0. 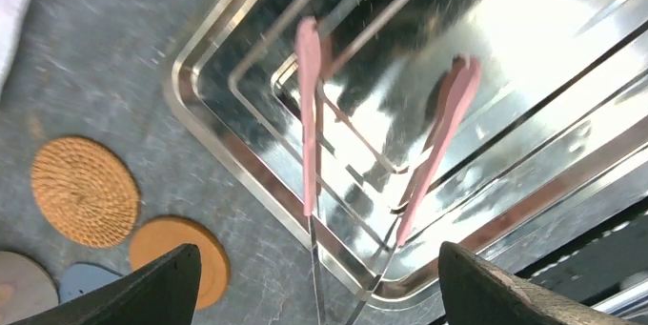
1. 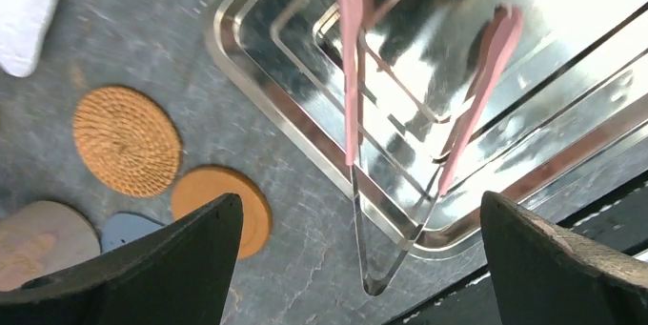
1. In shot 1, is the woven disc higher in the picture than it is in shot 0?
yes
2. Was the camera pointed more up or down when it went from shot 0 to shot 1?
down
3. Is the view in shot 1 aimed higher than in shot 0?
no
